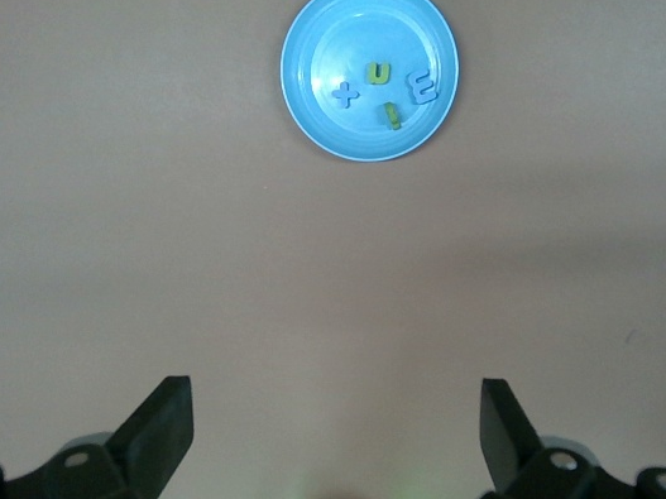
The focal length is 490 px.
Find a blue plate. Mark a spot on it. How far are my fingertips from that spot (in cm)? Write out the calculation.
Where the fingertips would meet: at (336, 406), depth ~ 16.4 cm
Blue plate: at (369, 57), depth ~ 56.2 cm
Forward = object depth - fingertip depth = 56.2 - 16.4 = 39.8 cm
Right of the fingertips ~ 1.4 cm
Down from the fingertips ~ -25.1 cm
Total distance = sqrt(forward**2 + right**2 + down**2) = sqrt(39.8**2 + 1.4**2 + (-25.1)**2) = 47.1 cm
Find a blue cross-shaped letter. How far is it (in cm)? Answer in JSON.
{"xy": [344, 95], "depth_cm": 56.8}
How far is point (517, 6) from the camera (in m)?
0.549
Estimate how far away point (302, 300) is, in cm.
63.0
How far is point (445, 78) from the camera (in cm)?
55.1
